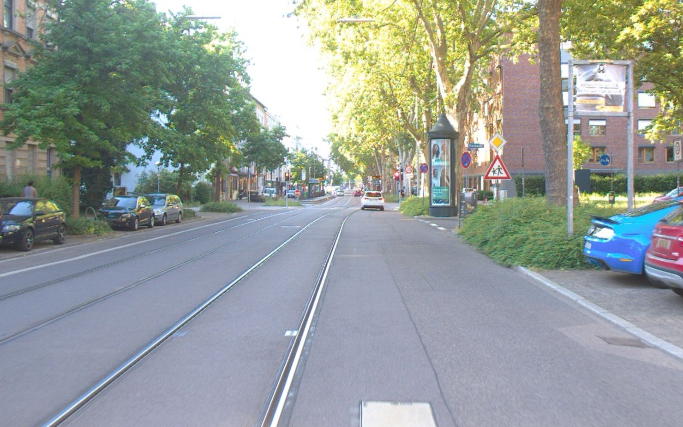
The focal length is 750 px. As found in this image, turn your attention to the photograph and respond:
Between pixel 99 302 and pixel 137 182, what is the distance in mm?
63696

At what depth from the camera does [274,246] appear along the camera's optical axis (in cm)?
2000

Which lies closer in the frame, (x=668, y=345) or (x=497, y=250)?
(x=668, y=345)

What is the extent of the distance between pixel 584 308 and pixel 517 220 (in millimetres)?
6530

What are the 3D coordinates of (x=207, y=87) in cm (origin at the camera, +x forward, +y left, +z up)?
(4281, 762, 686)

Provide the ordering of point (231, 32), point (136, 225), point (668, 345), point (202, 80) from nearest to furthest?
point (668, 345) < point (136, 225) < point (202, 80) < point (231, 32)

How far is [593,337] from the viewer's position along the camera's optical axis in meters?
8.13

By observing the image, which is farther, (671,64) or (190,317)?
(671,64)

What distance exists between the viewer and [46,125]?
2595 cm

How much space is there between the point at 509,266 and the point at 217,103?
110ft

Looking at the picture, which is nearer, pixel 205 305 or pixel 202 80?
pixel 205 305

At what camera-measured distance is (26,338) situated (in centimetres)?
794

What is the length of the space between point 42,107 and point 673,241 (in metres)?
23.1

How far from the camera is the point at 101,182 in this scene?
4704 centimetres

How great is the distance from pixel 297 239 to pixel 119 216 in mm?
12133

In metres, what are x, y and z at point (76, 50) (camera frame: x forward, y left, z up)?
(27.66, 9.66, 5.67)

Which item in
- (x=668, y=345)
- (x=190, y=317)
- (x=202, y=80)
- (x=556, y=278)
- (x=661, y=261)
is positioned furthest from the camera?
(x=202, y=80)

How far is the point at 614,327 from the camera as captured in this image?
359 inches

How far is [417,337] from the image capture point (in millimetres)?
7721

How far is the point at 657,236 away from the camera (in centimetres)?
1028

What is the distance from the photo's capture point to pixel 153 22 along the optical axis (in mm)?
26225

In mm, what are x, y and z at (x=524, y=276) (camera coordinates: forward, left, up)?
(13775, -3424, -1130)

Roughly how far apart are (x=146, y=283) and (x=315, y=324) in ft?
16.1
